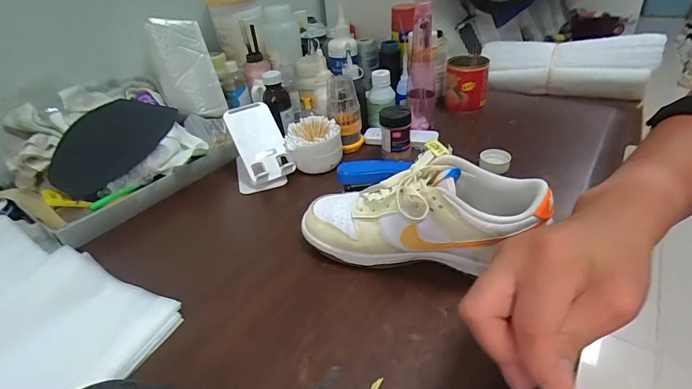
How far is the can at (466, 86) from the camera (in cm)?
68.0
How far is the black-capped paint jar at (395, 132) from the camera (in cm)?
54.9
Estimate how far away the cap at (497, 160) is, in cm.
51.7
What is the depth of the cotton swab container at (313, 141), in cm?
55.4
